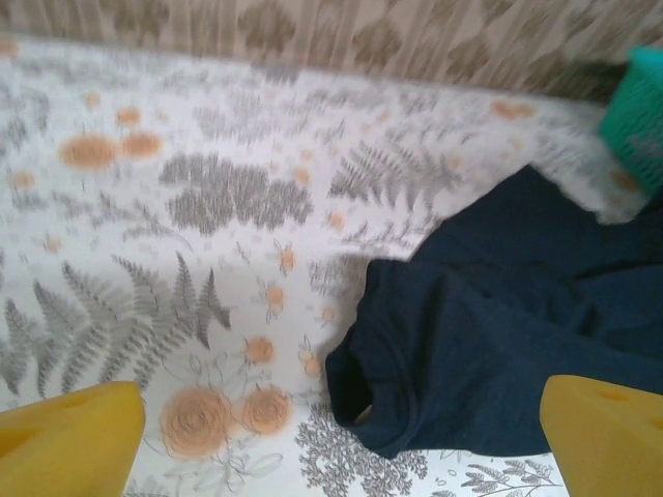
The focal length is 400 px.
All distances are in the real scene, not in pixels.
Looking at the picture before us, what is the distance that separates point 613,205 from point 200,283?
48.3 centimetres

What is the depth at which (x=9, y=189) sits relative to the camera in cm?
29.3

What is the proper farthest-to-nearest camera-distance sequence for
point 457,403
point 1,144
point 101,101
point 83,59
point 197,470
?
point 83,59, point 101,101, point 1,144, point 457,403, point 197,470

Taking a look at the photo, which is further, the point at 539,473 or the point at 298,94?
the point at 298,94

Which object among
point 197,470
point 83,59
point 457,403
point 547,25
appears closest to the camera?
point 197,470

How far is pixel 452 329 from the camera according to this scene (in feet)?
0.881

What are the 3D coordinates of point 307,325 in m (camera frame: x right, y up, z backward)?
(-0.020, -0.055, -0.291)

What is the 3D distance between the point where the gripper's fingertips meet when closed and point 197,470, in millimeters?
176

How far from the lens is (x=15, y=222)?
0.280 metres

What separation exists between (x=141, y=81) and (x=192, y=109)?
61 mm

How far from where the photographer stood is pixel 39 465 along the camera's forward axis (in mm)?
64

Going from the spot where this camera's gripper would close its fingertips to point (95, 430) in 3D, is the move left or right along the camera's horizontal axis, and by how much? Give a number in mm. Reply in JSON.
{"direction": "left", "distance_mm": 48}

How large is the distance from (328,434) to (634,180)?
0.531 meters

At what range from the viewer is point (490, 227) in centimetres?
39.7

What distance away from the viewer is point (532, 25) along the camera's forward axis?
1.773 feet

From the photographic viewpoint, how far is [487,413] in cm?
25.8

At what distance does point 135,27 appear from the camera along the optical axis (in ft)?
1.450

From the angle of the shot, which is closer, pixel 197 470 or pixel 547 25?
pixel 197 470

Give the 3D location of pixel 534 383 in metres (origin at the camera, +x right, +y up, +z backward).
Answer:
(0.132, -0.089, -0.265)

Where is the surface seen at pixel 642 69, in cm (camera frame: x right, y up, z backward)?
(37.5, 21.9, -48.8)

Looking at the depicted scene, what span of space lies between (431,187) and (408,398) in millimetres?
237

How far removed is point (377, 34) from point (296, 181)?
265mm

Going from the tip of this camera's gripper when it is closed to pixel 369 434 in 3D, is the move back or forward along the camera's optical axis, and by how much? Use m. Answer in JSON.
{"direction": "forward", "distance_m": 0.143}

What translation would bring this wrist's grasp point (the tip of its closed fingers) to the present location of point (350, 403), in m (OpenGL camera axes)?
(0.008, -0.063, -0.160)

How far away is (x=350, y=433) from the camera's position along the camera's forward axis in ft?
0.841

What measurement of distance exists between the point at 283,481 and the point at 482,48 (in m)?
0.574

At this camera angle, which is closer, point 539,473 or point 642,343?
point 539,473
